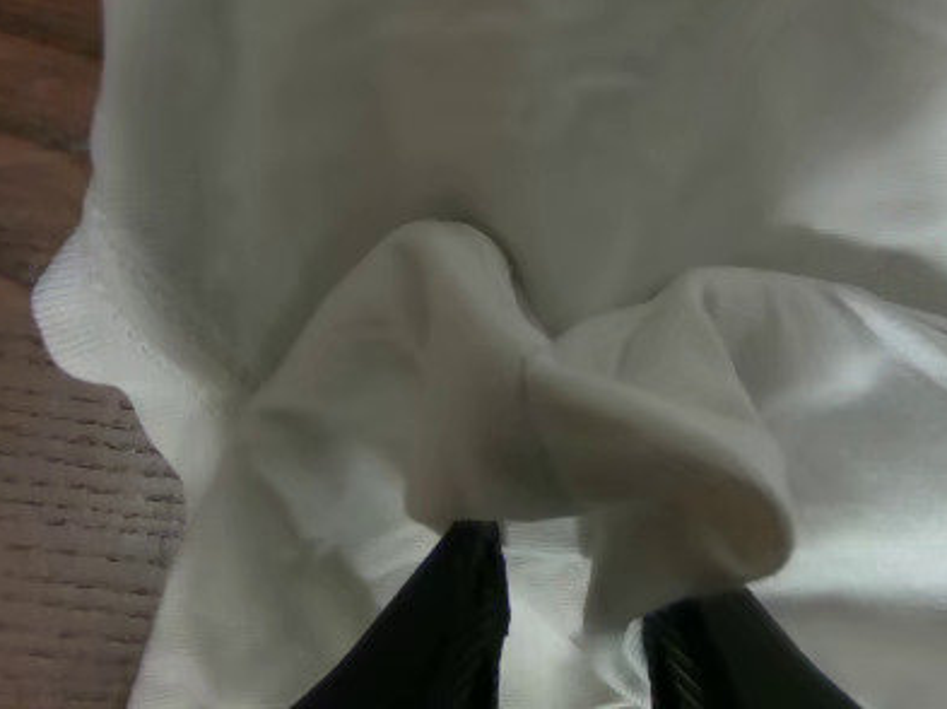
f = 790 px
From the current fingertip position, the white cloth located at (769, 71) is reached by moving 0.03 m to the right, 0.05 m up and 0.04 m forward.
